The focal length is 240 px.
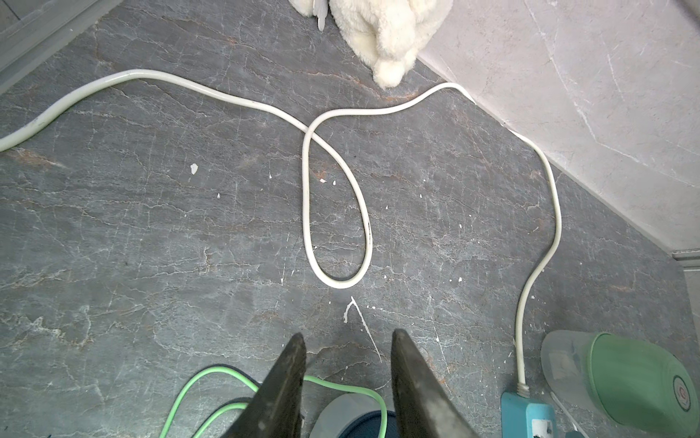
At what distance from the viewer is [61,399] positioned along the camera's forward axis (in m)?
0.171

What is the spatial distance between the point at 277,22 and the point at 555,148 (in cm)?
54.7

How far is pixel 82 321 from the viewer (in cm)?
18.5

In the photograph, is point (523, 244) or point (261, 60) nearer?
point (261, 60)

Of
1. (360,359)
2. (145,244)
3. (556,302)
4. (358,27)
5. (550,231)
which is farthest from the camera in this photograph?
(550,231)

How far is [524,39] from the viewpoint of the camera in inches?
14.51

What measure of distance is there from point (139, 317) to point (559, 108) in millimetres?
633

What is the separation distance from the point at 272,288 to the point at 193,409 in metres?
0.101

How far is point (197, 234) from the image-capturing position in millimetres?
227

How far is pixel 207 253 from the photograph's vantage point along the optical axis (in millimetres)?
226

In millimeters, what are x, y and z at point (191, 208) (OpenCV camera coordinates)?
(-149, 0, 231)

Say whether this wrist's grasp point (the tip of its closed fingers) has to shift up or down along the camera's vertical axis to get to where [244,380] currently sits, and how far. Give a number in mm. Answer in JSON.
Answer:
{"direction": "down", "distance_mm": 85}

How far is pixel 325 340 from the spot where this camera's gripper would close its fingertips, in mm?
165

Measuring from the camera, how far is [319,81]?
325mm

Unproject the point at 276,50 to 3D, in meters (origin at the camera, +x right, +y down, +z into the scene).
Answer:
(-0.094, -0.189, 0.313)

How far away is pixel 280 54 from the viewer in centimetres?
31.4

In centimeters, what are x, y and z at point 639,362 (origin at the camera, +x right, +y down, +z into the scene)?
(30.3, 15.1, 25.6)

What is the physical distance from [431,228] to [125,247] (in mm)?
322

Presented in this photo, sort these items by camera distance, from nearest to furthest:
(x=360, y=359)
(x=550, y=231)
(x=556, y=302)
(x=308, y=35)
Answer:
(x=360, y=359), (x=308, y=35), (x=556, y=302), (x=550, y=231)

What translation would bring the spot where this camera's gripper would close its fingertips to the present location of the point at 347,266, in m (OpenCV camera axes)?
(-0.002, 0.009, 0.176)

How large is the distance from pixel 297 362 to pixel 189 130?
0.833 feet

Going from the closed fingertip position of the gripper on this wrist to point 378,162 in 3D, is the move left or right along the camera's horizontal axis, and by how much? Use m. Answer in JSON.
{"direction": "right", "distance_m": 0.038}

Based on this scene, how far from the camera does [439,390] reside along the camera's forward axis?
2.71 inches

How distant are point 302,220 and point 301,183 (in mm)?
40

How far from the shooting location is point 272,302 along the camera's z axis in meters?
0.235

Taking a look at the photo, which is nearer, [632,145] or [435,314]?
[435,314]

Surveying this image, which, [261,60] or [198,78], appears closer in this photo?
[198,78]
